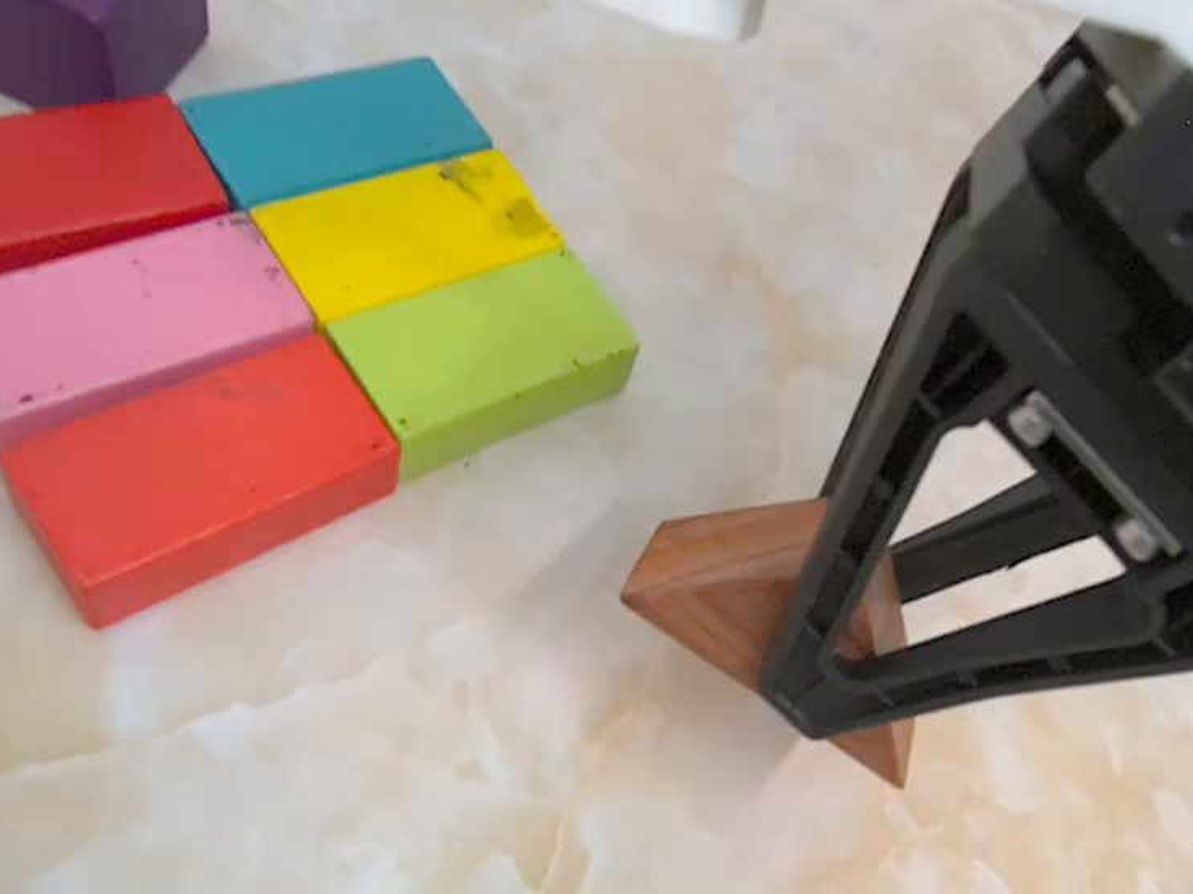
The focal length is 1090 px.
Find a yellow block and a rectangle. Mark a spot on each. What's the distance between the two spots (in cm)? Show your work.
Yellow block: pixel (380, 240), depth: about 23.1 cm
Rectangle: pixel (67, 334), depth: about 19.6 cm
Difference across the image: about 5.2 cm
Depth difference = 23.1 - 19.6 = 3.5 cm
Distance = sqrt(difference across the image^2 + depth difference^2) = sqrt(5.2^2 + 3.5^2) = 6.3 cm
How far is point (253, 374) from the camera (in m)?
0.21
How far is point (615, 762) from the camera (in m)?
0.21
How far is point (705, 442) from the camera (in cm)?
25.7
